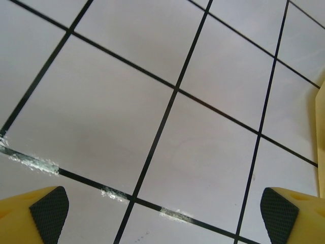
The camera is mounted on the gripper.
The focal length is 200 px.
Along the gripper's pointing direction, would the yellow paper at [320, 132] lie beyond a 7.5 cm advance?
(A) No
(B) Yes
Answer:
(B)
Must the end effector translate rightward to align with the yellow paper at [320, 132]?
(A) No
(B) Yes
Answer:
(B)
